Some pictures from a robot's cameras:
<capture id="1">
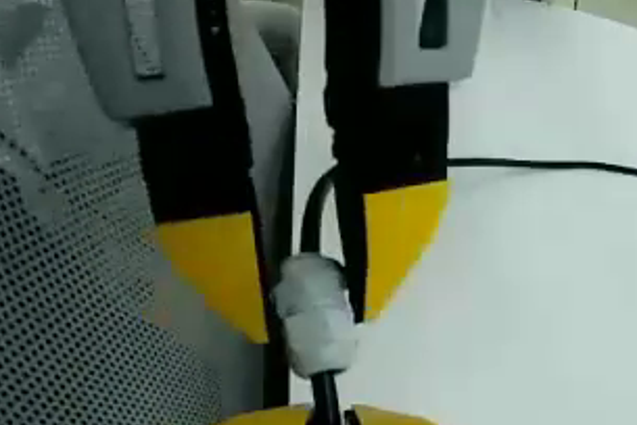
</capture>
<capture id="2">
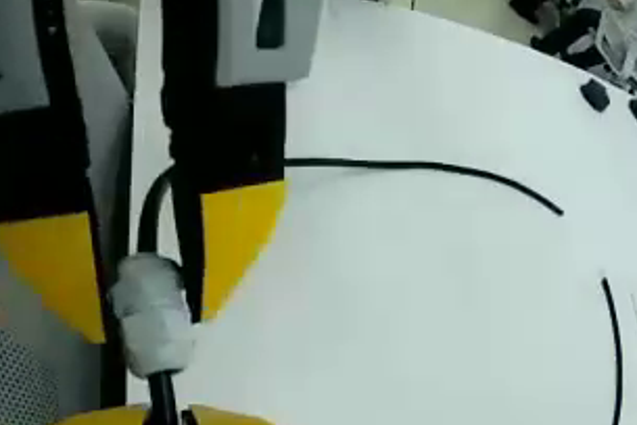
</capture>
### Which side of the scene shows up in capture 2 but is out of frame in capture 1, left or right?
Right.

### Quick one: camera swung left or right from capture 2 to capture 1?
Left.

